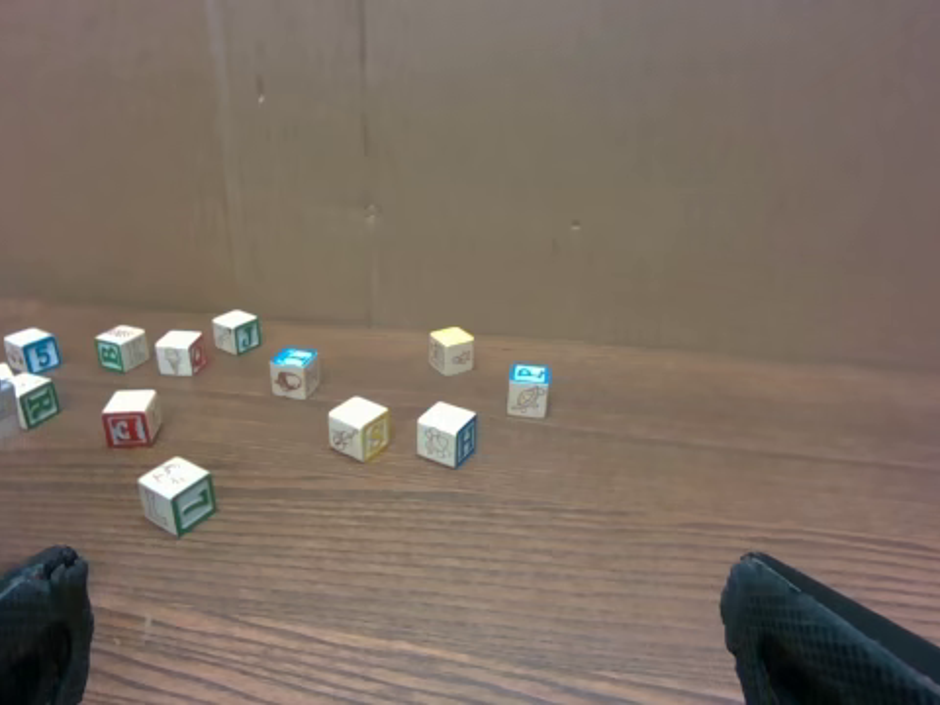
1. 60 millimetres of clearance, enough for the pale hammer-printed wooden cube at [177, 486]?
yes
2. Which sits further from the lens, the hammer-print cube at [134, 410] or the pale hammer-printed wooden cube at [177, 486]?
The more distant is the hammer-print cube.
